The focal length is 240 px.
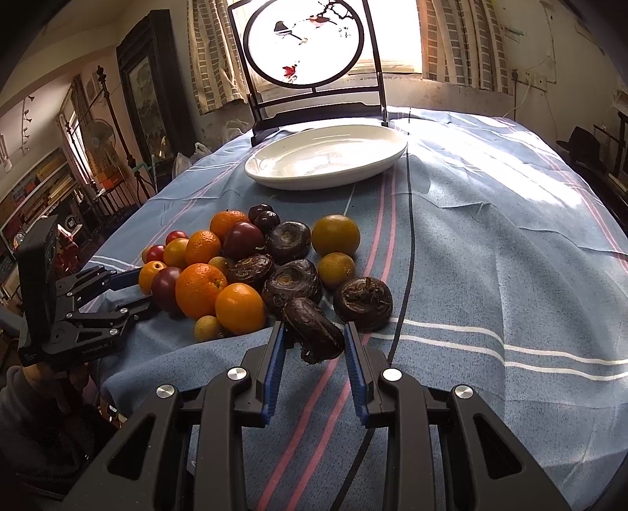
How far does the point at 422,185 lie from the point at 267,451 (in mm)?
307

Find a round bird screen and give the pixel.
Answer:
(306, 43)

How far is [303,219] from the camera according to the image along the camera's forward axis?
0.860 feet

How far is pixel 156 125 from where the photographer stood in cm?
124.1

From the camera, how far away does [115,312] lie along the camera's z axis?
0.153 metres

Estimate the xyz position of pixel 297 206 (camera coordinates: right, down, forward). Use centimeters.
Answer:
(-2.2, -7.3, 28.4)

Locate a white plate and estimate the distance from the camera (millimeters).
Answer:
[326, 157], 371 millimeters

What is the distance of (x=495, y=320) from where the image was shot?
0.416ft

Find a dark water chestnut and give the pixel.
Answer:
(314,330)

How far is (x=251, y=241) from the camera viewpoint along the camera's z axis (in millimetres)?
206

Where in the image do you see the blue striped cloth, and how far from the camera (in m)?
[491, 256], 0.171 m

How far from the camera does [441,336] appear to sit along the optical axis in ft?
0.426

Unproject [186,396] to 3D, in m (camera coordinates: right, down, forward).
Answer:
(-0.046, 0.045, 0.068)

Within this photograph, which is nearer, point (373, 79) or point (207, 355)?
point (207, 355)

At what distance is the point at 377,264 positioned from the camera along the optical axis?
0.191m

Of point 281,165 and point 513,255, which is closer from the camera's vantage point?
point 513,255

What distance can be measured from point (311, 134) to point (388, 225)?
312 millimetres

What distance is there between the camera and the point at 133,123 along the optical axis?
4.166ft

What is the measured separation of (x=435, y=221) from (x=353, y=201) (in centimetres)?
10.2

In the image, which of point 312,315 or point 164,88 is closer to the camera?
point 312,315

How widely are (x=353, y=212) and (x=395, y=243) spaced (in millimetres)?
68
